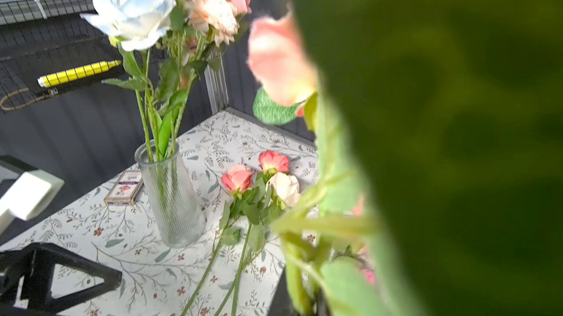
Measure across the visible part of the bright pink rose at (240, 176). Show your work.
Actual span ≈ 6.1 cm
Opposite edges: (227, 189), (248, 170)
Span in the image = √((248 − 227)² + (189 − 170)²) = 28 px
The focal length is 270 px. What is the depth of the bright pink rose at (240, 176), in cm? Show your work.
Depth = focal length × actual span ÷ span in the image = 270 × 6.1 ÷ 28 = 58.8 cm
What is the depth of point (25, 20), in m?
0.487
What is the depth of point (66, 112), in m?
0.600
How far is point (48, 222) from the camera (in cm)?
56.3
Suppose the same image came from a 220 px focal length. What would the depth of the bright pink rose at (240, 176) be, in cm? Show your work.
Depth = focal length × actual span ÷ span in the image = 220 × 6.1 ÷ 28 = 47.9 cm
